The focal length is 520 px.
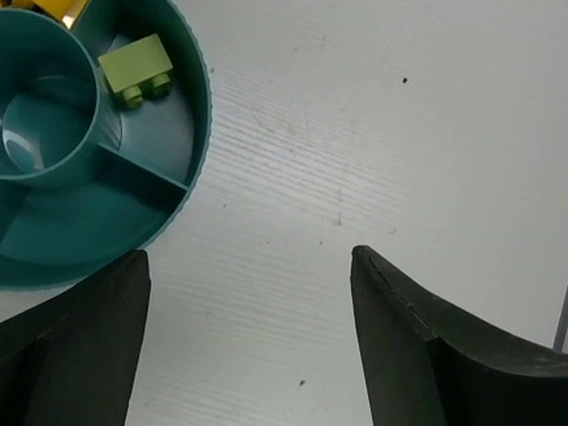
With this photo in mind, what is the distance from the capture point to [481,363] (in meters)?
0.066

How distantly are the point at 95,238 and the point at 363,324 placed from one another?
0.609ft

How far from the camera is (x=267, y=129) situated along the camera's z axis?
0.326 m

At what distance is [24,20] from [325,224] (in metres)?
0.209

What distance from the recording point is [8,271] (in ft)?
0.746

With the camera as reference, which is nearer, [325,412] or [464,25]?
[325,412]

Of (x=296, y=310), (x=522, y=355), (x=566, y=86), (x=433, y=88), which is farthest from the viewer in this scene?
(x=566, y=86)

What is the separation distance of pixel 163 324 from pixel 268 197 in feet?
0.326

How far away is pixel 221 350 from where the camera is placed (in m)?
0.320

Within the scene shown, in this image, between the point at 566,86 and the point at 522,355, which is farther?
the point at 566,86

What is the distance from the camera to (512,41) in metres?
0.369

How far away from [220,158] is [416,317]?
241mm

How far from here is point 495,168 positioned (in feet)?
1.198

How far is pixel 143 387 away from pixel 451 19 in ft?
1.031

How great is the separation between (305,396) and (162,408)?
0.291 feet

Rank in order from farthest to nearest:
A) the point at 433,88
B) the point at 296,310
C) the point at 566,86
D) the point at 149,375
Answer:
the point at 566,86 > the point at 433,88 > the point at 296,310 > the point at 149,375

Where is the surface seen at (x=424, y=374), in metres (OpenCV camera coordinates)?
(0.021, 0.025, 0.081)

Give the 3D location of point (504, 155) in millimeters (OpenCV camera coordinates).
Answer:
(155, -40, 367)

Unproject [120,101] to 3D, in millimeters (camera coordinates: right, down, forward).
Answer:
(-86, -58, 268)

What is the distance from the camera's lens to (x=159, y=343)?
1.021 ft

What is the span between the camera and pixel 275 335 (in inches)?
12.91

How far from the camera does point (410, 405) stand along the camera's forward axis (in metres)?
0.090
